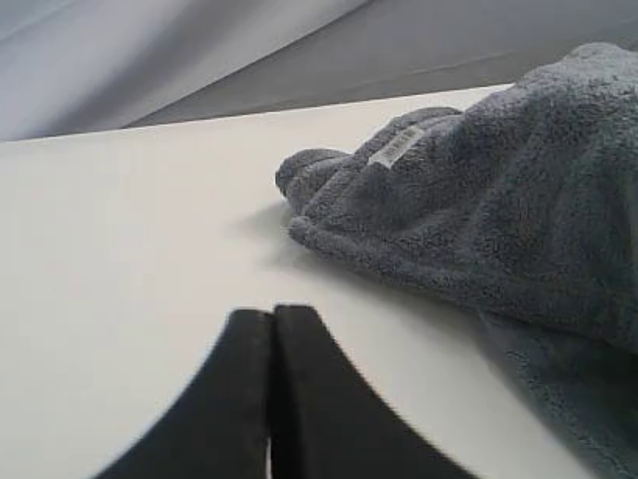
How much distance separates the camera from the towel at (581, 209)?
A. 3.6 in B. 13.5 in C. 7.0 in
B.

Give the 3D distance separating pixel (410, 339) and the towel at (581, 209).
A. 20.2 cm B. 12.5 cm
B.

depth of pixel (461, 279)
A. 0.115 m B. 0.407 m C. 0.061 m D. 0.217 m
B.

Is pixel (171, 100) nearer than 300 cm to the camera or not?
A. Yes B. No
A.

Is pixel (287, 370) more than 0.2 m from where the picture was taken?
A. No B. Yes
A.

